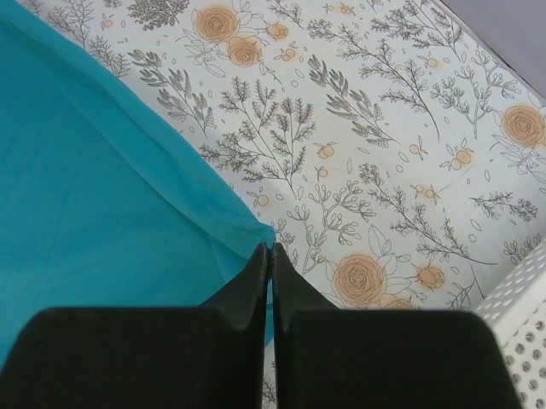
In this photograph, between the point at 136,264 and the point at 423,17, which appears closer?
the point at 136,264

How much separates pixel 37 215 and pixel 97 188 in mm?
49

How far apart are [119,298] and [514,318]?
0.805 feet

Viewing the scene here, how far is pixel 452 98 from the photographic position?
0.29 m

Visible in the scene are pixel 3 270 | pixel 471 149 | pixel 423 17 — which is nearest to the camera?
pixel 3 270

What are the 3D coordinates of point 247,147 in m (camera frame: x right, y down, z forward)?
(-0.021, -0.050, 0.279)

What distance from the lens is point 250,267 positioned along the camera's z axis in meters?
0.11

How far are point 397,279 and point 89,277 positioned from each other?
9.09 inches

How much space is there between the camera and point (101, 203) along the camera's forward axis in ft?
0.85

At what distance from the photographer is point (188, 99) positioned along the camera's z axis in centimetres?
28.9

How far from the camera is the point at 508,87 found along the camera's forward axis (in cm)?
29.8

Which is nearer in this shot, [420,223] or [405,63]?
[420,223]

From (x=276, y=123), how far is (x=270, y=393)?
230mm

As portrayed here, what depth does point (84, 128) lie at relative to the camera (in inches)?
10.70

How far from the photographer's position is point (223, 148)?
279 millimetres

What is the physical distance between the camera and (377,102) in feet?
0.96

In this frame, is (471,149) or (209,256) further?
(471,149)

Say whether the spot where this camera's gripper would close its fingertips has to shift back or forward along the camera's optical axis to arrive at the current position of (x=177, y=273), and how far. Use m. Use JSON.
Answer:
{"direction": "forward", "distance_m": 0.098}

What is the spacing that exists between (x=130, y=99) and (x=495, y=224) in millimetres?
300

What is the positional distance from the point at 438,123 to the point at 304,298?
26.2cm

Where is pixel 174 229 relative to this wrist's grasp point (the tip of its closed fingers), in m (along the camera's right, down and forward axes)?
(-0.073, -0.003, 0.105)

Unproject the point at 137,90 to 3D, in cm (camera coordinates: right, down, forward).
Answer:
(-11.8, -10.3, 29.0)

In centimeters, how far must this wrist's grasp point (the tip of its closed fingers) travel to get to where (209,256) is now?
11.2

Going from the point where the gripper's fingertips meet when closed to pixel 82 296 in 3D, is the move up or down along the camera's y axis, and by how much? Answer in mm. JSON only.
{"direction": "down", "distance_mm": 45}

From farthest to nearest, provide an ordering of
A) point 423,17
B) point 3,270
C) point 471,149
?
point 423,17 → point 471,149 → point 3,270

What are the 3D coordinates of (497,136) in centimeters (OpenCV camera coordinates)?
(19.3, -6.2, 28.6)

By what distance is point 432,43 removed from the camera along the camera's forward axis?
30.8 cm
